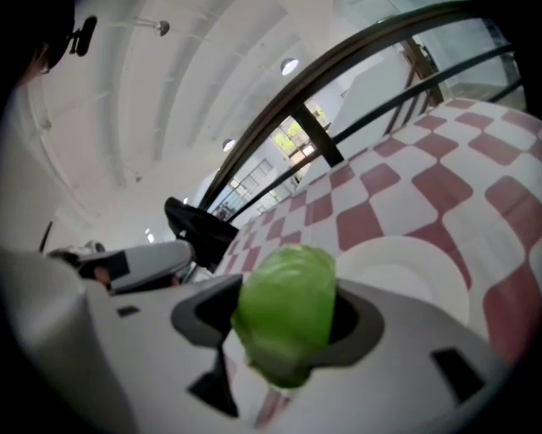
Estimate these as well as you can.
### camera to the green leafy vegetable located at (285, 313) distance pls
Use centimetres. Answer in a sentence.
Relative to the camera, the green leafy vegetable located at (285, 313) sits at a depth of 6.4 cm.

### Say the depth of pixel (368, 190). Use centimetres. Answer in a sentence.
The camera is separated from pixel (368, 190) by 19.0 cm.

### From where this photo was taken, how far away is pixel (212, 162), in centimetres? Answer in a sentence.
The camera sees pixel (212, 162) at a depth of 512.5 cm.

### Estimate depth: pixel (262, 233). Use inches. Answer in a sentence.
From the viewpoint of this photo, pixel (262, 233) is 15.7 in away.

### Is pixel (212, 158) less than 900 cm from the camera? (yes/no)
yes

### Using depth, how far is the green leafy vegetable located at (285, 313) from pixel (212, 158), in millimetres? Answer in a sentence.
The direct distance between the green leafy vegetable located at (285, 313) and pixel (212, 158) works out to 6153 mm.

